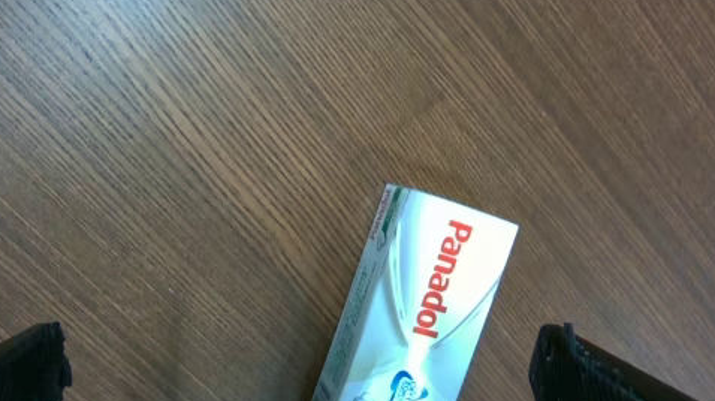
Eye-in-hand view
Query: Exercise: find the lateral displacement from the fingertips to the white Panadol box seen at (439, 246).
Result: 0.054 meters to the right, more or less.
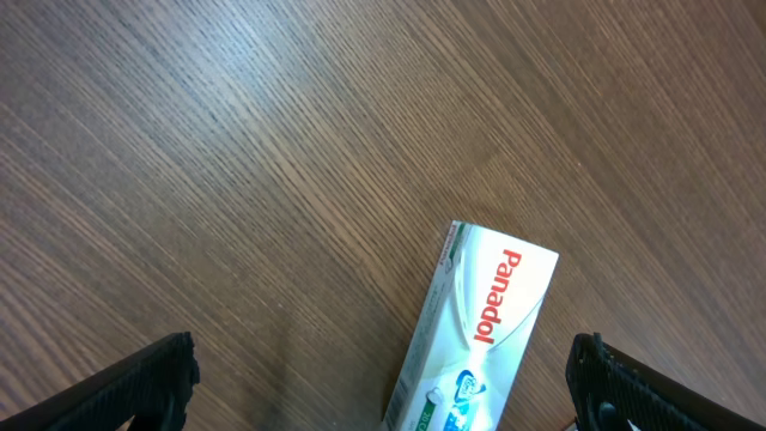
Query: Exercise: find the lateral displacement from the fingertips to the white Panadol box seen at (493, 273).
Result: 0.054 meters to the right, more or less.
